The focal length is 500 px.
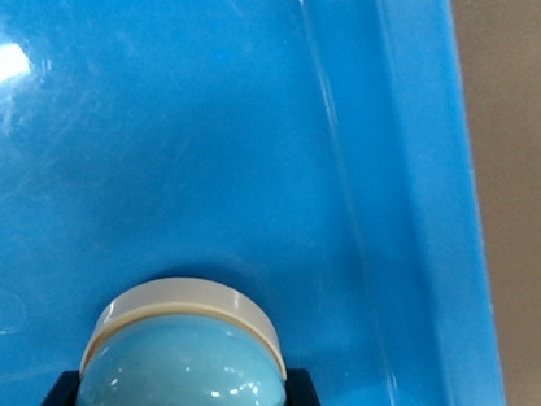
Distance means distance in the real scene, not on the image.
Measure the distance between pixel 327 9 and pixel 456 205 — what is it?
55 millimetres

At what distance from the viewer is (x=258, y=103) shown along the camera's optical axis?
5.33 inches

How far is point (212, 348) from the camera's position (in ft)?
0.40

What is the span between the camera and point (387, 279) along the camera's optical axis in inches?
5.86

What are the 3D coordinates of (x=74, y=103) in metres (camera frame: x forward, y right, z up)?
(0.133, -0.054, 0.027)

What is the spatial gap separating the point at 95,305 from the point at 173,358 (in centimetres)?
4.7

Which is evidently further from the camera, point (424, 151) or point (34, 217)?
point (34, 217)

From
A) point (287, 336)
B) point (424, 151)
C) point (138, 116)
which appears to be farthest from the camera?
point (287, 336)

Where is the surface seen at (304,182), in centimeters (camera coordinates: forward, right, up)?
(14.3, 0.9, 0.6)

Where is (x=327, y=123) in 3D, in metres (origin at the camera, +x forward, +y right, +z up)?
(0.138, 0.015, 0.021)

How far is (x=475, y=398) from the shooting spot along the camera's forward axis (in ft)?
0.43

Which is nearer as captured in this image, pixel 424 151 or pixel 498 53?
pixel 424 151

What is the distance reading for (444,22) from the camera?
0.10 meters

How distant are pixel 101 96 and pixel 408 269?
0.09 meters

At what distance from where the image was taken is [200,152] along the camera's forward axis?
13.9 centimetres

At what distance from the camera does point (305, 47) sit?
13.1cm

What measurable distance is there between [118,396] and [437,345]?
7.9 cm

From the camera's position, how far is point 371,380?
0.542ft

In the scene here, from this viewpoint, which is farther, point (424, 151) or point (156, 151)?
point (156, 151)

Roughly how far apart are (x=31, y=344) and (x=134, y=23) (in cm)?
10.7

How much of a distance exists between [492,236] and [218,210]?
0.08 meters

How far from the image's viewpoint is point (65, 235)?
146mm

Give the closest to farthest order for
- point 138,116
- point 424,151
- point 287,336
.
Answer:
point 424,151
point 138,116
point 287,336
